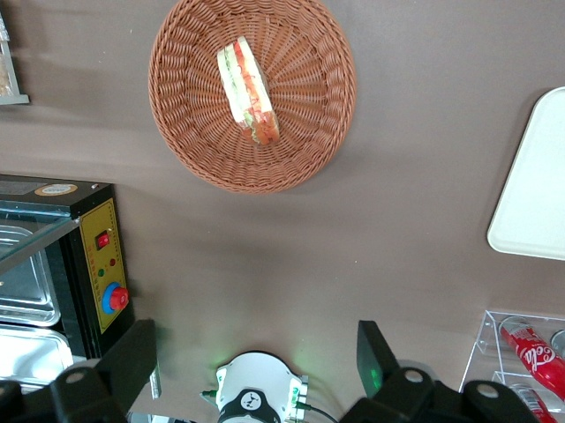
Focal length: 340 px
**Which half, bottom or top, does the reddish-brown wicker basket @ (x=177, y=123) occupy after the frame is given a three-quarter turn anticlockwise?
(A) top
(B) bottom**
A

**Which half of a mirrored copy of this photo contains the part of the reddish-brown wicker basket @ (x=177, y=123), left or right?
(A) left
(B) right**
B

